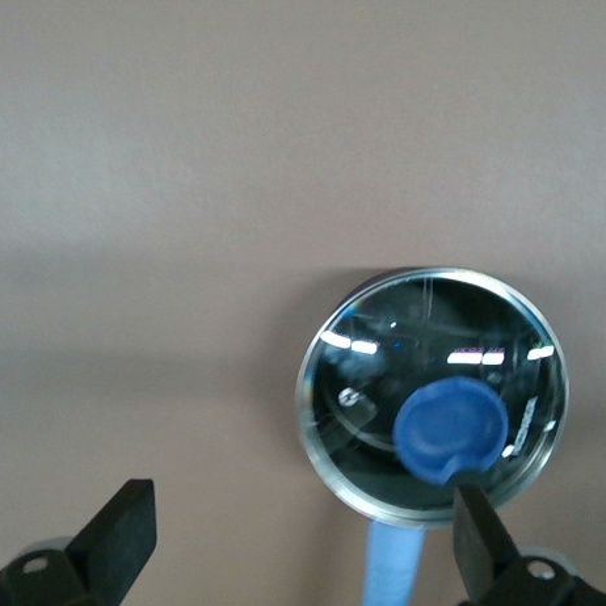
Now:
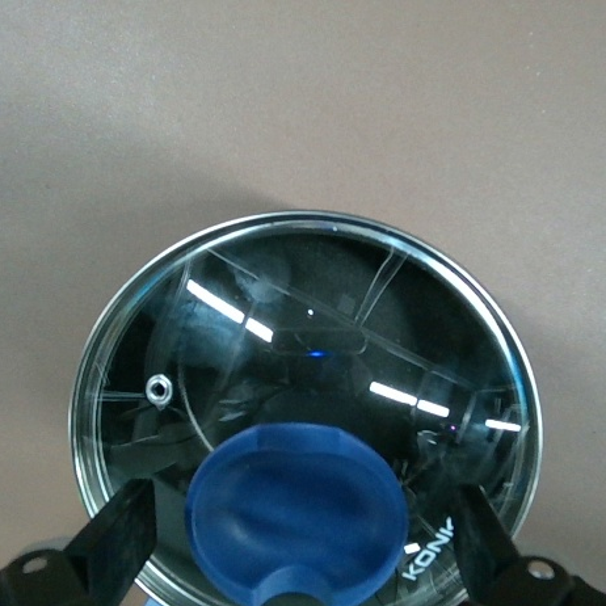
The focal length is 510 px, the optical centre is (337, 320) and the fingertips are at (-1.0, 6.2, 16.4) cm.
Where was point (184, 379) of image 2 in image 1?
[360, 386]
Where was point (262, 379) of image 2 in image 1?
[399, 371]
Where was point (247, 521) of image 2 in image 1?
[427, 440]
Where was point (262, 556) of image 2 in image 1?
[441, 455]
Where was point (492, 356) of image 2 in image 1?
[515, 315]
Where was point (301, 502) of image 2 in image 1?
[450, 421]
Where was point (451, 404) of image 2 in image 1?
[504, 351]
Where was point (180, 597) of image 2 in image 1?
[391, 510]
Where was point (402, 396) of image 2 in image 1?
[471, 357]
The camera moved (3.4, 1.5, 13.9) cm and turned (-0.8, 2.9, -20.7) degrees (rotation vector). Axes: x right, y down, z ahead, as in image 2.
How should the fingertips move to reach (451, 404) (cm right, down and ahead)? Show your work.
Match in image 1: (504, 351)
Lens distortion: small, but the parallax is too slight for a reliable depth
Depth by eye ≈ 22.8 cm
Right of the camera = (x - centre x) × depth / focal length = (451 - 337) × 22.8 / 510 = 5.1 cm
Down from the camera = (y - centre y) × depth / focal length = (404 - 320) × 22.8 / 510 = 3.8 cm
From the fingertips = (right, down, depth) - fingertips = (5.1, 3.8, 22.8) - (-1.0, 6.2, 16.4) = (6.1, -2.4, 6.4) cm
Would the fingertips close on that exact spot? no
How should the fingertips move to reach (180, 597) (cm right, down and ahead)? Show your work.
Match in image 1: (391, 510)
Lens distortion: small
With the camera's turn undone = (391, 510) rotated by (0.8, -2.9, 20.7) degrees = (297, 504)
Shift in x = 297 - 180 = 117 px
Pixels from centre = 297 - 337 = -40 px
Depth = (focal length × move right - pixels from centre × move ahead) / shift = (510 × 3.4 - (-40) × 13.9) / 117 = (1734 - (-556)) / 117 = 2290 / 117 = 19.6 cm
Right of the camera ≈ -6.1 cm
Down from the camera ≈ 10.8 cm
From the fingertips = (right, down, depth) - fingertips = (-6.1, 10.8, 19.6) - (-1.0, 6.2, 16.4) = (-5.1, 4.6, 3.2) cm
Would the fingertips close on that exact spot? no
